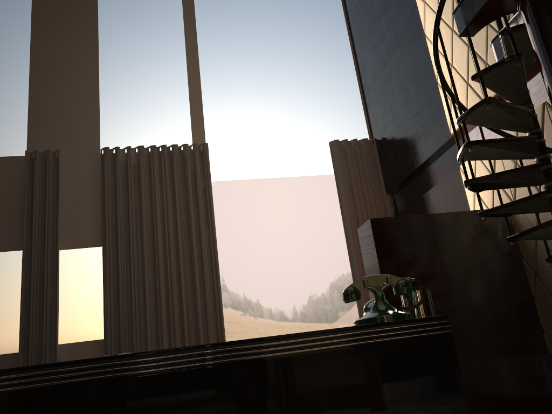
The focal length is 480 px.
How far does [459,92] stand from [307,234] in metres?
2.99

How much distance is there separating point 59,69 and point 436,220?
204 inches

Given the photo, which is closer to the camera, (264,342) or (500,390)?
(264,342)

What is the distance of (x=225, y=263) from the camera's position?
21.2 ft

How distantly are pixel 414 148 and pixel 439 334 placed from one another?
462 centimetres

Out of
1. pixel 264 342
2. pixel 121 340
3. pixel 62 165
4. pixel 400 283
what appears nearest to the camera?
pixel 264 342

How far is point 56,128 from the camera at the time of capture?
19.8 feet

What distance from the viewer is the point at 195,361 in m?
1.05

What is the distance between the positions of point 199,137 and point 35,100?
2.12 metres

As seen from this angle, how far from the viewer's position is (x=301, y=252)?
668 centimetres

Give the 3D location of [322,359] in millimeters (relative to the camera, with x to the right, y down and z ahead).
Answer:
(106, 351, 1097)

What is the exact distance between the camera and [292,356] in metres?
1.09

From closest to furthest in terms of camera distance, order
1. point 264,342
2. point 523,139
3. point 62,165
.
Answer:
point 264,342
point 523,139
point 62,165

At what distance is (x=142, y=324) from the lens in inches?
212

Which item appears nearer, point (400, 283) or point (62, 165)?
point (400, 283)

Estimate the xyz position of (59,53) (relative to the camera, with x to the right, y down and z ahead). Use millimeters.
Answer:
(-2887, -2041, 6361)

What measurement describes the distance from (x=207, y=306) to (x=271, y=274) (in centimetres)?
126

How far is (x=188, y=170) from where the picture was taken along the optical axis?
19.7 feet

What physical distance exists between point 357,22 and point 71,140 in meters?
4.29

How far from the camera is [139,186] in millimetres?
5860

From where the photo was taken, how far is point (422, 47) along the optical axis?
17.0ft

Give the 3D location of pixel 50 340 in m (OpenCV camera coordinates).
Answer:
(-2.45, 1.46, 5.20)

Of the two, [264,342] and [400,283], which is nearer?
[264,342]
